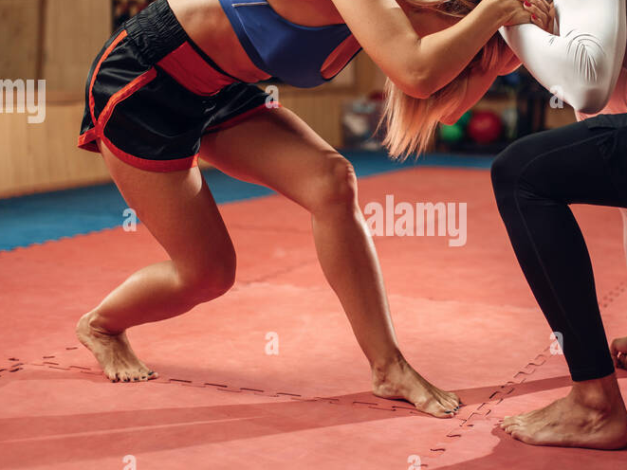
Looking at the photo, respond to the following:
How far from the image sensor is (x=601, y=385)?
212 centimetres

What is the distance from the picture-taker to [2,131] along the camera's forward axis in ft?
22.7

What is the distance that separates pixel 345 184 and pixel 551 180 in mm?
637

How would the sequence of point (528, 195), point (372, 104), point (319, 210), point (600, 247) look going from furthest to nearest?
1. point (372, 104)
2. point (600, 247)
3. point (319, 210)
4. point (528, 195)

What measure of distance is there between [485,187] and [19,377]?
4.94 m

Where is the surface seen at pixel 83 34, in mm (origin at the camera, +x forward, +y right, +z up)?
(9378, -2032, 1787)

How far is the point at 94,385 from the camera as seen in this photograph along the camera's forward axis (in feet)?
8.98

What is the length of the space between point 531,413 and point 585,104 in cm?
71

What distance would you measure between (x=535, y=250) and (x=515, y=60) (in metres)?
0.53

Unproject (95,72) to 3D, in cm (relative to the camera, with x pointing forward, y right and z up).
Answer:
(256, -53, 40)

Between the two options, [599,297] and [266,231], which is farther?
[266,231]

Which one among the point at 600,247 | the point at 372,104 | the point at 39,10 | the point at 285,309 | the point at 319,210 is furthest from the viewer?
the point at 372,104

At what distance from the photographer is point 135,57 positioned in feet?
8.14

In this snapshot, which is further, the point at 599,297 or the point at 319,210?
the point at 599,297

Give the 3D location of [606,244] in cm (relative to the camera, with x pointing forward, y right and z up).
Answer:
(480, 141, -5)

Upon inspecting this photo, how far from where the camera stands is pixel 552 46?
6.81ft

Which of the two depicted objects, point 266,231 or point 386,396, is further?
point 266,231

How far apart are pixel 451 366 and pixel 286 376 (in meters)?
0.47

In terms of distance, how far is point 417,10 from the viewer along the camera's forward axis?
7.57 feet

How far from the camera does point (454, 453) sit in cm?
217

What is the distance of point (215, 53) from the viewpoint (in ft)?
7.94

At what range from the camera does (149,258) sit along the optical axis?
4622 millimetres

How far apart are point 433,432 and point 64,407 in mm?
914
